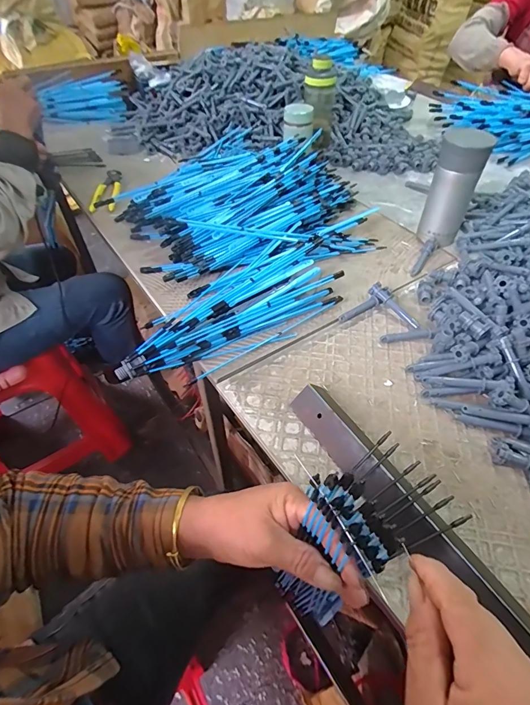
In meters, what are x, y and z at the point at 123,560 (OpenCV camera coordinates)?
(-0.115, 0.169, 0.315)

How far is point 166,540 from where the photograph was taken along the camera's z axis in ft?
0.978

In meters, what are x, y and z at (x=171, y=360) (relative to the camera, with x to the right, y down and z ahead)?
(-0.114, 0.009, 0.472)

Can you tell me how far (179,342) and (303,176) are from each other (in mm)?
397

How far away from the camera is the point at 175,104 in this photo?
102.3 cm

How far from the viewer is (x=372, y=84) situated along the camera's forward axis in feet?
3.522

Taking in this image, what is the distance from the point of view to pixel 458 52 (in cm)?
117.2

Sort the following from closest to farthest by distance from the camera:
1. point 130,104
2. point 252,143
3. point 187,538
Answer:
point 187,538, point 252,143, point 130,104

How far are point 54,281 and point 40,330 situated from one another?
0.133 metres

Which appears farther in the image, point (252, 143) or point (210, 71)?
point (210, 71)

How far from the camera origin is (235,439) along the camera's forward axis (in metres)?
1.004

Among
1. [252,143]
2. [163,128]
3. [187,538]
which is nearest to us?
[187,538]

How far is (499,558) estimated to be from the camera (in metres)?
0.339

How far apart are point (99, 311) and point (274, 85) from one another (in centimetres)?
70.1

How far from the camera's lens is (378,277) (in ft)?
2.048

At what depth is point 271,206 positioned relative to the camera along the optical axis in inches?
26.02

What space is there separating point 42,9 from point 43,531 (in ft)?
7.107

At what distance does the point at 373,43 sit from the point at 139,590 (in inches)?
106.25

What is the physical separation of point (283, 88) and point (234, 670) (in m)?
1.376

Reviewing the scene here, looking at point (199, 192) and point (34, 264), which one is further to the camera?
point (34, 264)

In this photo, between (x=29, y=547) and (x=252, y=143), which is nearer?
(x=29, y=547)

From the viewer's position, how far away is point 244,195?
658 mm

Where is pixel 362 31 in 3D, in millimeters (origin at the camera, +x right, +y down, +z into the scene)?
(528, -1731, 2075)
